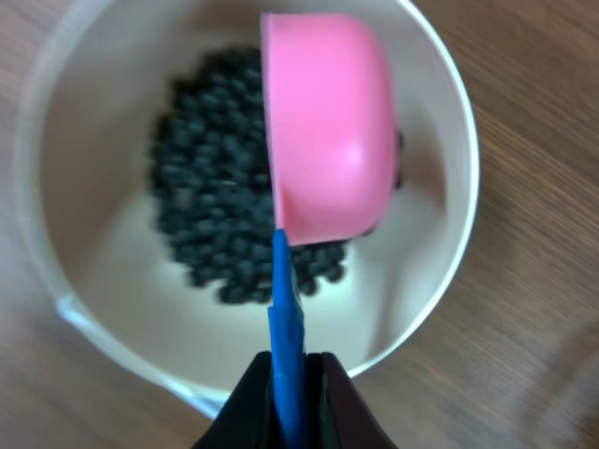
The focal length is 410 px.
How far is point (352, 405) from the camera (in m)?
0.067
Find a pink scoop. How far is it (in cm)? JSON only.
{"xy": [331, 124], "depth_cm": 12.8}
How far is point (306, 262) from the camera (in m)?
0.204
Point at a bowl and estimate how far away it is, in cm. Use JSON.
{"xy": [184, 341], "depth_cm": 17.3}
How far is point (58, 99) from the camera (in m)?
0.156
